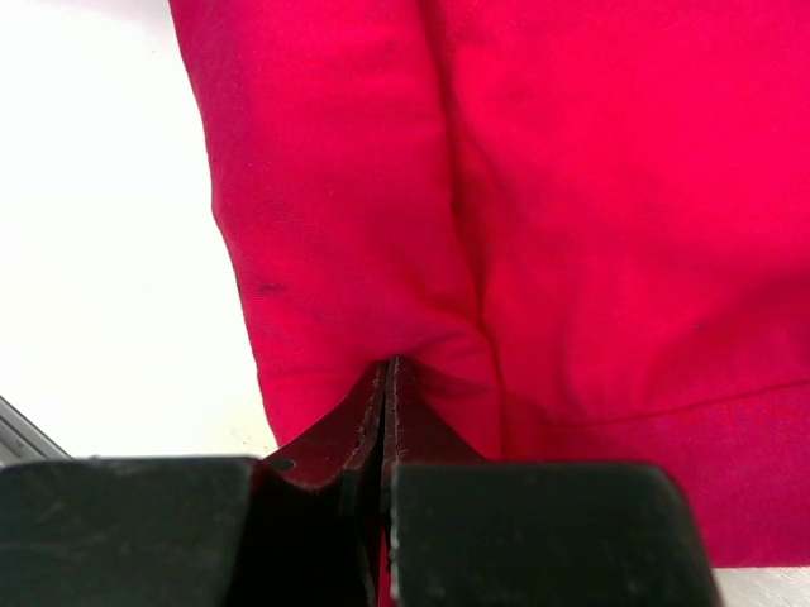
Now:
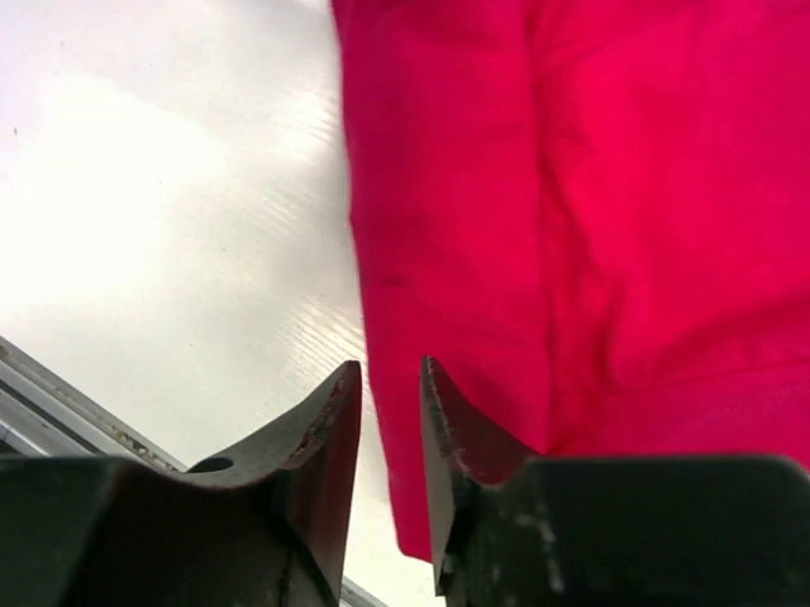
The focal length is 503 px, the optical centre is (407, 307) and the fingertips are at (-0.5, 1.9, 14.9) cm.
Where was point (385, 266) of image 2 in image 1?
[259, 268]
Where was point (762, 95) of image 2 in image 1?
out of view
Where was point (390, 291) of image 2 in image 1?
[268, 298]
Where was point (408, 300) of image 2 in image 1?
[291, 307]
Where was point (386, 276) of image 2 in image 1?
[261, 282]
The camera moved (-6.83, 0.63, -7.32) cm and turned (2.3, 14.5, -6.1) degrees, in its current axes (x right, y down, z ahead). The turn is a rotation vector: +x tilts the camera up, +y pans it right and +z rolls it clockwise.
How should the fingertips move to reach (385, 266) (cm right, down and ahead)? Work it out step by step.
Match in image 1: (259, 268)
Lens distortion: small
Corrected for the turn = (259, 268) rotated by (-2.3, -14.5, 6.1) degrees = (112, 260)
Parallax in x = 112 - 385 = -273 px
Pixels from centre = 112 - 407 = -295 px
Depth = (focal length * move right - pixels from centre * move ahead) / parallax = (503 * (-6.83) - (-295) * (-7.32)) / (-273) = (-3435.49 - 2159.4) / (-273) = -5594.89 / (-273) = 20.5 cm
Right of the camera = (x - centre x) * depth / focal length = (385 - 407) * 20.5 / 503 = -0.9 cm
Down from the camera = (y - centre y) * depth / focal length = (266 - 307) * 20.5 / 503 = -1.7 cm
Offset = (right, down, depth) - fingertips = (-0.9, -1.7, 20.5) - (-0.5, 1.9, 14.9) = (-0.4, -3.6, 5.6) cm
Between the fingers? no
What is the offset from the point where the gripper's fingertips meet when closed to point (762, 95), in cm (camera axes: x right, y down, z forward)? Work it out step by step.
Match in image 1: out of view, so can't triangulate
Depth ~ 19.6 cm
Right of the camera ~ 14.1 cm
Down from the camera ~ -8.4 cm
Offset = (right, down, depth) - fingertips = (14.1, -8.4, 19.6) - (-0.5, 1.9, 14.9) = (14.6, -10.3, 4.7) cm
Between the fingers? no
